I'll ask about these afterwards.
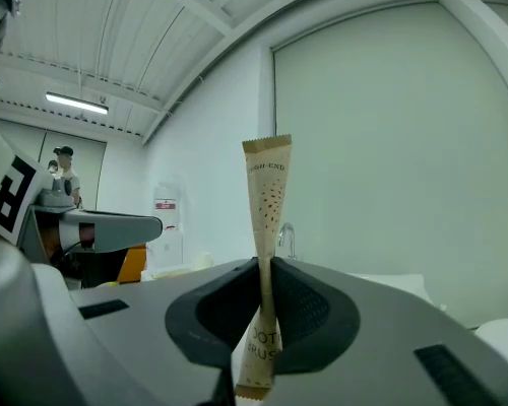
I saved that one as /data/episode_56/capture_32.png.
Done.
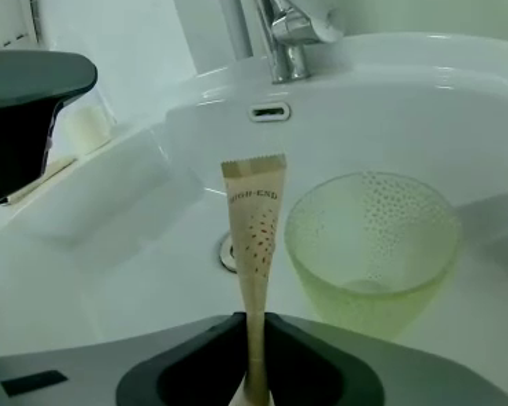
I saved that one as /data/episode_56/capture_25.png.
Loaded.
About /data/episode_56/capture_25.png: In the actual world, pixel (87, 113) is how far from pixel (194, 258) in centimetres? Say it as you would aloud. forty centimetres
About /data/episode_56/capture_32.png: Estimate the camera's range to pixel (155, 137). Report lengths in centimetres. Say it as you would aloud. three hundred eight centimetres
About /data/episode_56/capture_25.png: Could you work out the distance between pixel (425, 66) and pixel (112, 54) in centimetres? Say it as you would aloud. ninety-five centimetres
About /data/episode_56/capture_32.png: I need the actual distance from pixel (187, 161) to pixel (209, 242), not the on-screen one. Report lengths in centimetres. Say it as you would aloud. ninety-three centimetres
